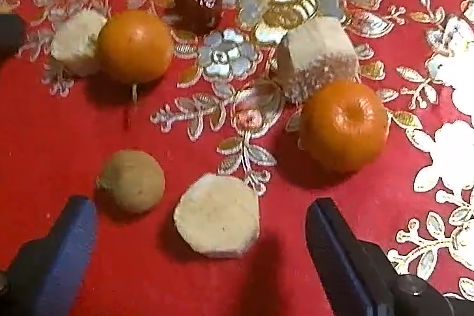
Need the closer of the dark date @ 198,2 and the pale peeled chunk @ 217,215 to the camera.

The pale peeled chunk.

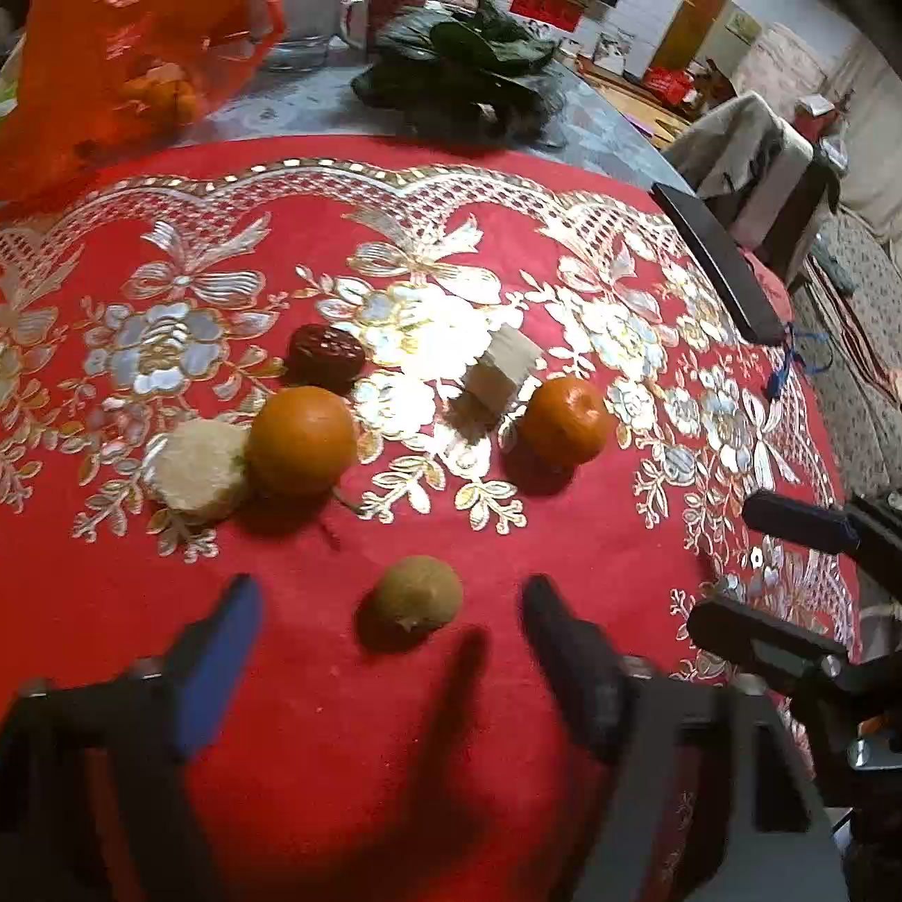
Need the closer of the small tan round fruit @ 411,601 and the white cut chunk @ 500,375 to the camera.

The small tan round fruit.

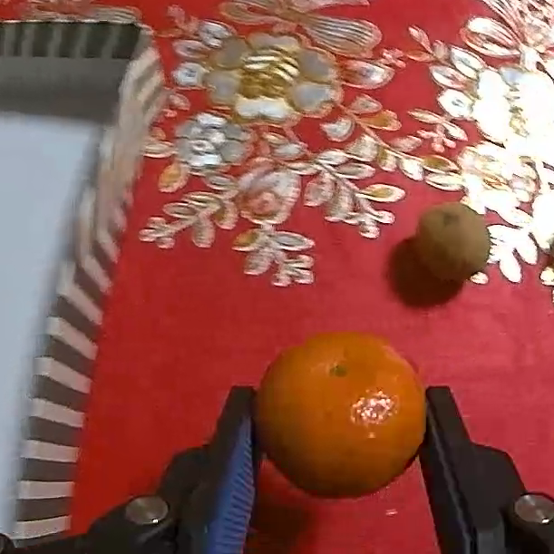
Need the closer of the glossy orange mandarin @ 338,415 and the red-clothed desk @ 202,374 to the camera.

The glossy orange mandarin.

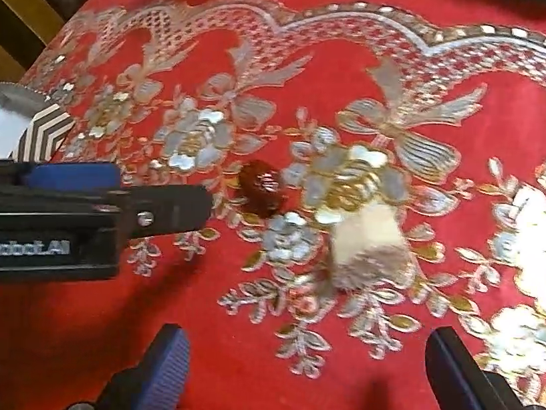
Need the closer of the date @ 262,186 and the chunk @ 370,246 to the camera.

The chunk.

